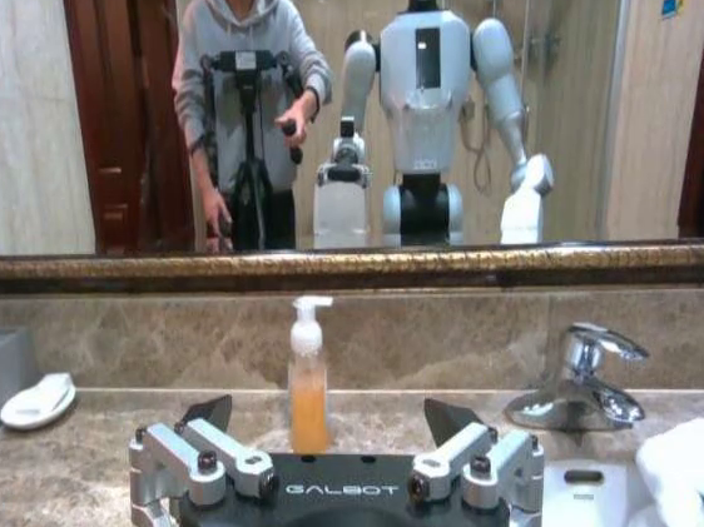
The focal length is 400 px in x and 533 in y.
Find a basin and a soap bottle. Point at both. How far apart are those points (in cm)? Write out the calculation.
Basin: pixel (594, 497), depth: about 42.1 cm
Soap bottle: pixel (307, 368), depth: about 42.9 cm
Gap across the image: about 31.7 cm
Depth gap = 42.9 - 42.1 = 0.8 cm
Total distance = sqrt(gap across the image^2 + depth gap^2) = sqrt(31.7^2 + 0.8^2) = 31.7 cm
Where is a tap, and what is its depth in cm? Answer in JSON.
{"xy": [574, 401], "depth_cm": 42.8}
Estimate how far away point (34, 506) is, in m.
0.388
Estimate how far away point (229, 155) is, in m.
1.223
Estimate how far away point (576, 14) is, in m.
1.966
